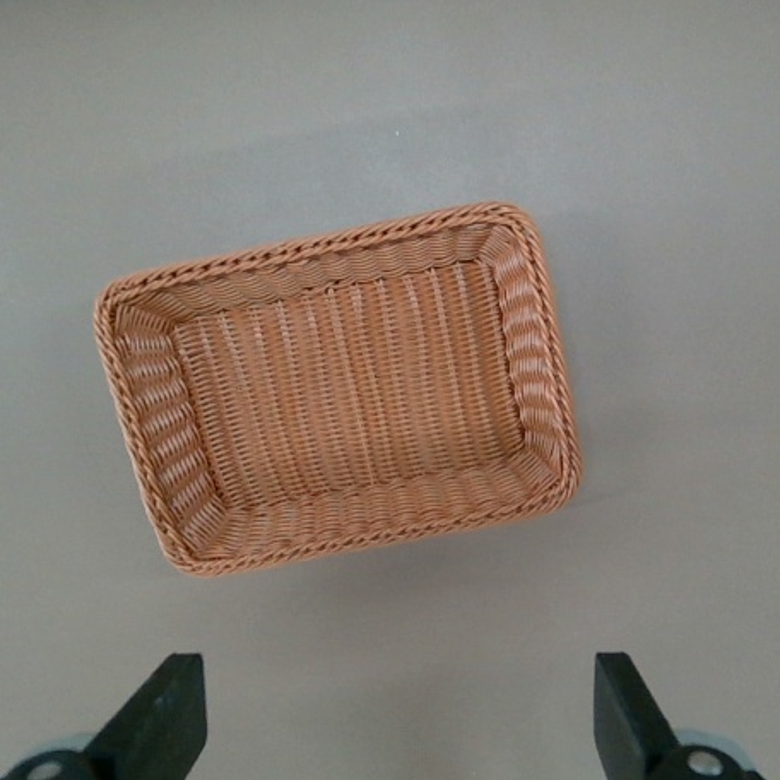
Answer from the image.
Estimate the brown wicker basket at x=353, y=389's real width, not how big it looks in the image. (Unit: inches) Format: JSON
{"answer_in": 9.5}
